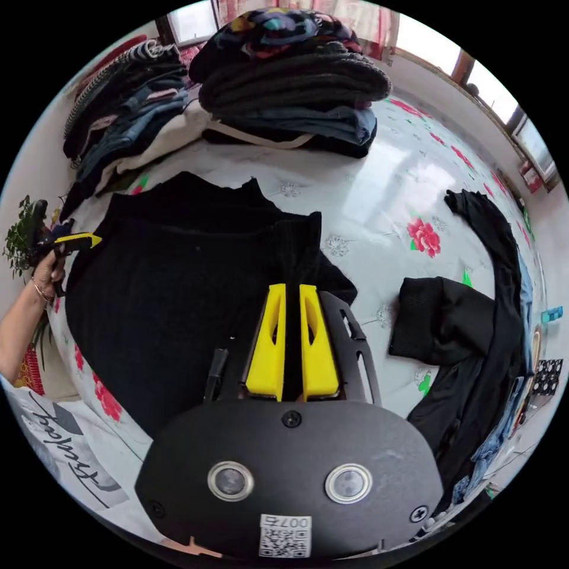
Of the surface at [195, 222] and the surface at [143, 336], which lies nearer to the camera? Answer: The surface at [143, 336]
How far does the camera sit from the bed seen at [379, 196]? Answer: About 27.7 cm
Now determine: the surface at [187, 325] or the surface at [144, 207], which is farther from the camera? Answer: The surface at [144, 207]
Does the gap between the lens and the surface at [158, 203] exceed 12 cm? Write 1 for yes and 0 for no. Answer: 1
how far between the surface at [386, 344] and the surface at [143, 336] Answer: About 39.7 cm
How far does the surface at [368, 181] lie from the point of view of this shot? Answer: About 28.6 cm
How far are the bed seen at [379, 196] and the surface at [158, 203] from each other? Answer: About 45.9 cm
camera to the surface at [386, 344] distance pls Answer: About 22.3 cm
